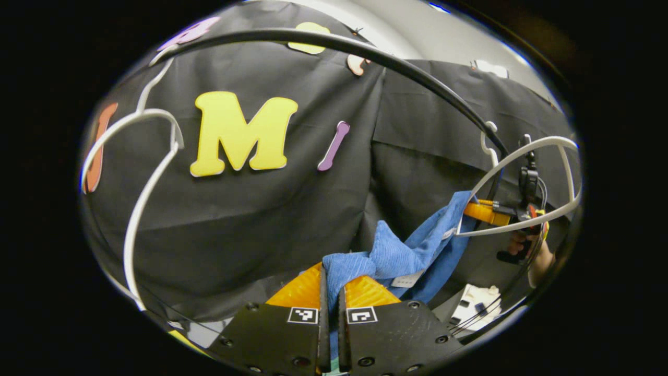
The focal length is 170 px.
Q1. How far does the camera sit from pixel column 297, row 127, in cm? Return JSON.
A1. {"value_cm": 56.8}

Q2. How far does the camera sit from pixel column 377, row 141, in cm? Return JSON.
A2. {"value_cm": 90.2}

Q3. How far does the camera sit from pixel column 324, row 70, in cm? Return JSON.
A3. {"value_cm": 50.6}

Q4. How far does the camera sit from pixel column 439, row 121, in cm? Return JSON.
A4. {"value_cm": 63.1}

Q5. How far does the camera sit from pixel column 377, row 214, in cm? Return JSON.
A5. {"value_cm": 107.1}

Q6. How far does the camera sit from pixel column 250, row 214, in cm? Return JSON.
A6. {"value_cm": 55.0}

